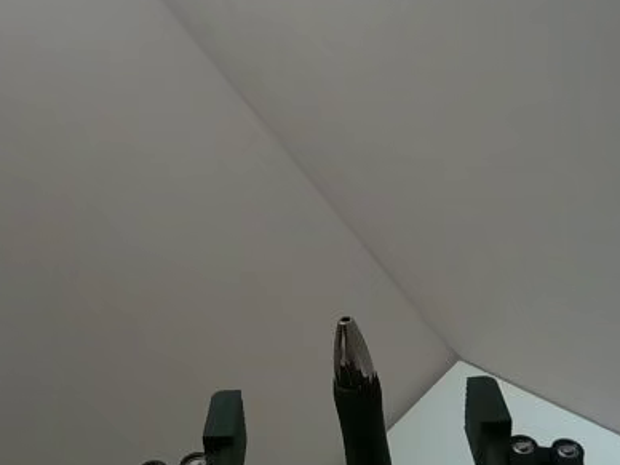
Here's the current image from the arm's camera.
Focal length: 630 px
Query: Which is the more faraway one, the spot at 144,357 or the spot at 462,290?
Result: the spot at 144,357
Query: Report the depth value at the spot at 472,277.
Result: approx. 58.9 cm
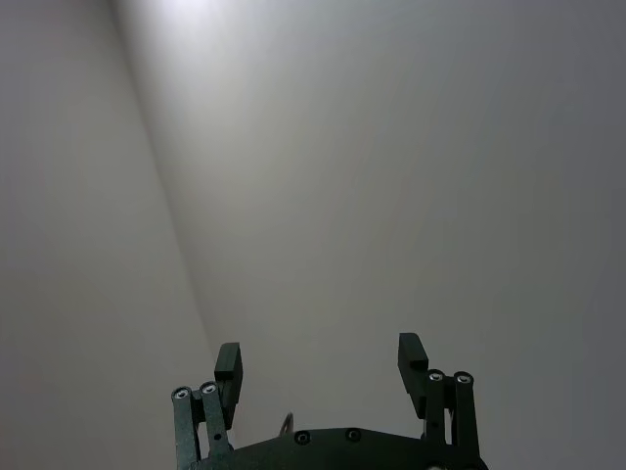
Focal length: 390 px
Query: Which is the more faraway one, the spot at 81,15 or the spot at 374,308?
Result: the spot at 81,15
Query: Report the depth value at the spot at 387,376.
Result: approx. 41.8 cm
